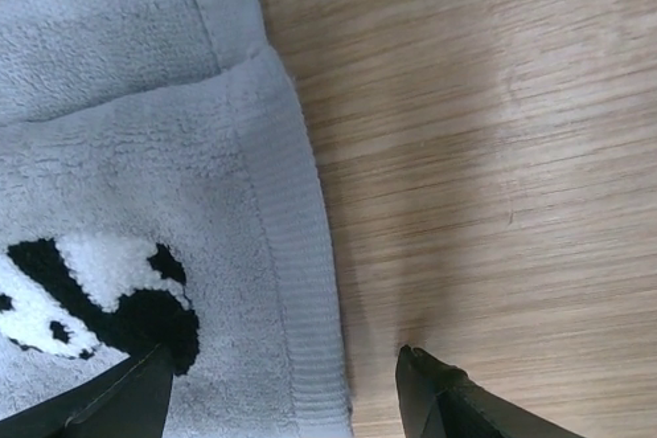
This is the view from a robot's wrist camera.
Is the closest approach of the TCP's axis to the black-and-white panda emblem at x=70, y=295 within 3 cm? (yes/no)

No

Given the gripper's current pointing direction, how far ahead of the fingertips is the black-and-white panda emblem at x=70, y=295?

13 mm

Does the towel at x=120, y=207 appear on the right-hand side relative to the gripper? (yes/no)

No

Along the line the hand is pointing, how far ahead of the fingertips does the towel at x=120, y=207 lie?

21 mm

